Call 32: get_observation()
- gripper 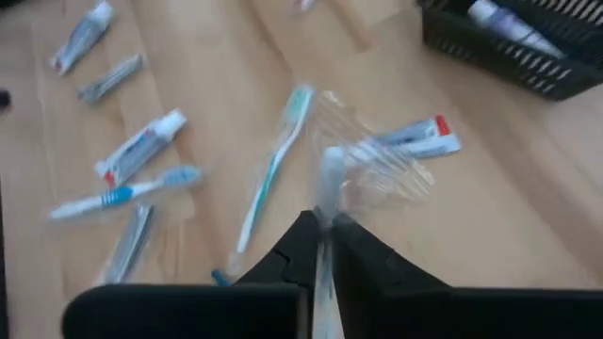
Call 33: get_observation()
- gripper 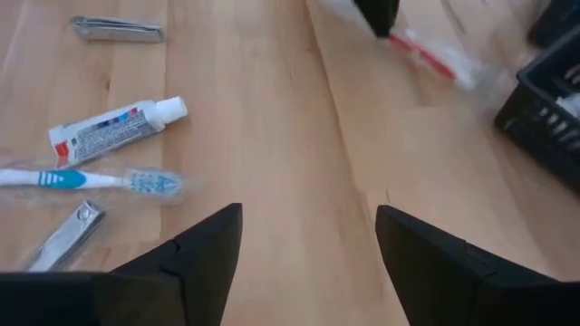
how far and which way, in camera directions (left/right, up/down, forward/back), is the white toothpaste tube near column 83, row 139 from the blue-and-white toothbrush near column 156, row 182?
62 mm left; 30 mm up; 20 mm forward
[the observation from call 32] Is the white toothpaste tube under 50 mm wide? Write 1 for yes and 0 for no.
1
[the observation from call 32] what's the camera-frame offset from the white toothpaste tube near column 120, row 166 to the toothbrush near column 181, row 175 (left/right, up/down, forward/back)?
69 mm right; 9 mm down; 22 mm back
